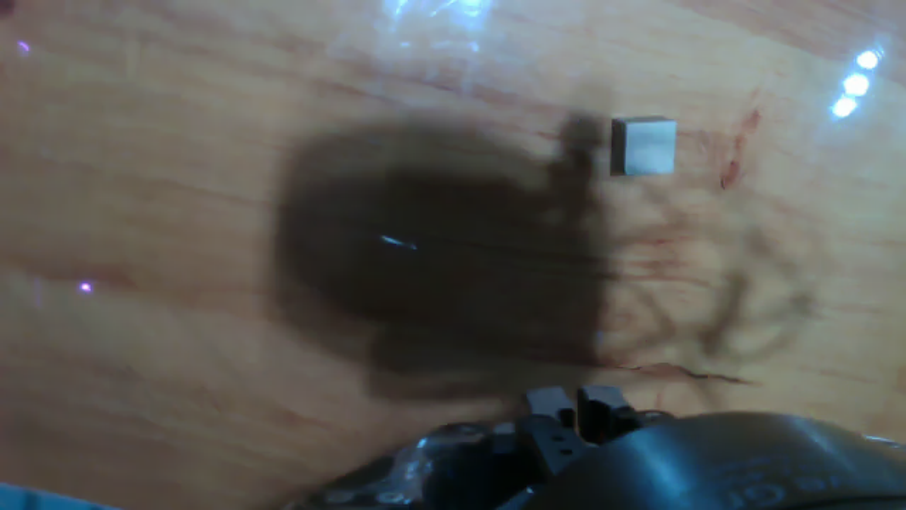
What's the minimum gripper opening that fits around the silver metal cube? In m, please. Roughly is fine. 0.04 m
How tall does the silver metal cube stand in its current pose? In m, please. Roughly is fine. 0.03 m
